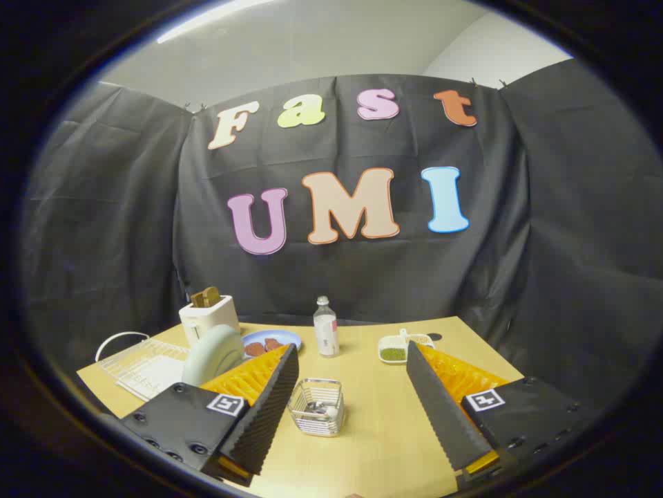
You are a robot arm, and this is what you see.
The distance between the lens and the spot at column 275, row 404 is 0.081 m.
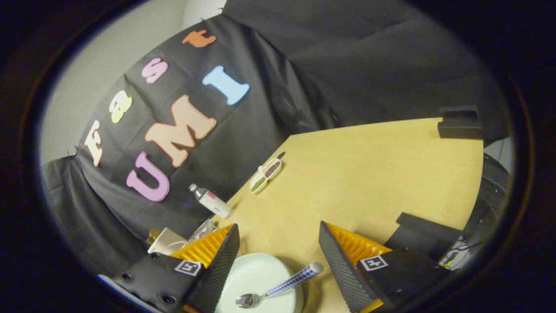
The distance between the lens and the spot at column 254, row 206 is 0.458 m.
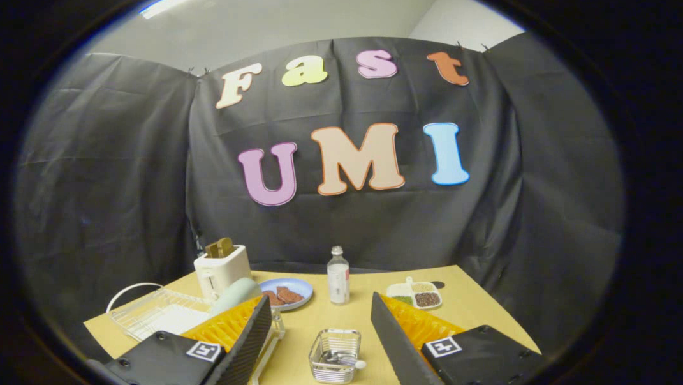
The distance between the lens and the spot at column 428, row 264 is 0.818 m.
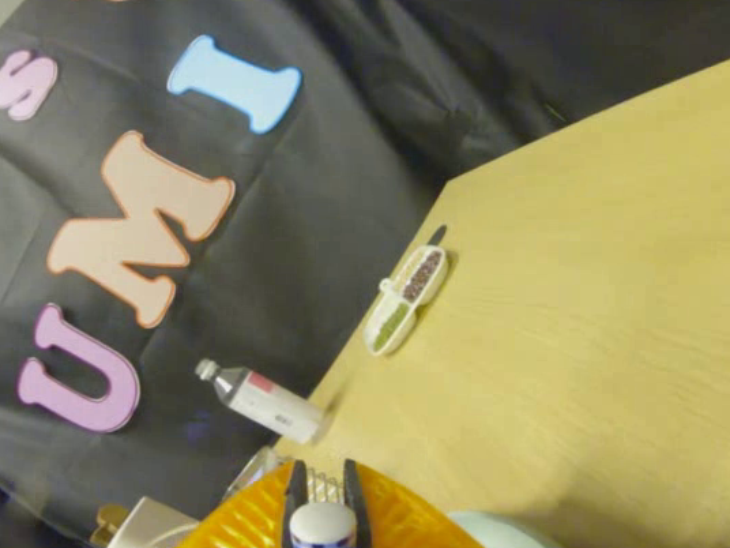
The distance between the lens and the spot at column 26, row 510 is 0.802 m.
